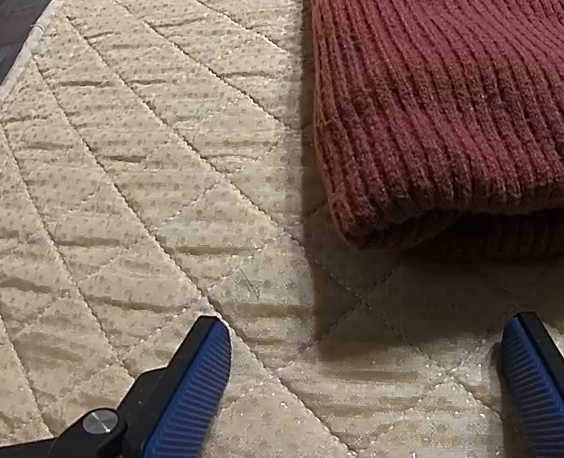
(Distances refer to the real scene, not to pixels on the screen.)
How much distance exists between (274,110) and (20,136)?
11.4 cm

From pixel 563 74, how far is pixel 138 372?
135 mm

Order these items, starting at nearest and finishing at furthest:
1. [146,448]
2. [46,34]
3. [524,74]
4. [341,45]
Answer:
[146,448]
[524,74]
[341,45]
[46,34]

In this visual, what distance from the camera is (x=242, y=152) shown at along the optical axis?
163mm

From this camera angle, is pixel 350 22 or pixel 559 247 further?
pixel 350 22

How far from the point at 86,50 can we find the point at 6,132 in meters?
0.06

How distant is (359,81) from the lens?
121mm

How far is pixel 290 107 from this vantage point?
17.3 centimetres

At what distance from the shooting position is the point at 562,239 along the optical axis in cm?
11.6

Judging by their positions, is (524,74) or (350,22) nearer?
(524,74)

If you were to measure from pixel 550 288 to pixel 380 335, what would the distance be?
0.159ft

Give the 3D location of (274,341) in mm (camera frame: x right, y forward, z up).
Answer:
(-2, 123, -28)

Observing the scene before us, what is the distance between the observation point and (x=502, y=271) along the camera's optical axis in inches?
4.87

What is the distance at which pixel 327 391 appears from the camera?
0.11 meters

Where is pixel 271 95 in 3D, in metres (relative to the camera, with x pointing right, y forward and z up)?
(-0.005, 0.179, 0.049)

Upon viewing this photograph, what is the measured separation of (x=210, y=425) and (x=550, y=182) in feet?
0.32

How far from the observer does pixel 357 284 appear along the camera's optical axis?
5.07 inches

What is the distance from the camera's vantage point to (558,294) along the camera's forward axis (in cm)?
11.6

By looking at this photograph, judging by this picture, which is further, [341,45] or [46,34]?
[46,34]

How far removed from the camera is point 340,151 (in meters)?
0.12

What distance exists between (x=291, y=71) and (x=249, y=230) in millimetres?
75

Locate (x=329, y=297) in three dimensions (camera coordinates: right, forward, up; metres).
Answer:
(0.012, 0.128, -0.018)

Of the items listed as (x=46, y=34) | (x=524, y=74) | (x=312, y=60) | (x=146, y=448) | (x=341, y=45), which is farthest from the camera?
(x=46, y=34)
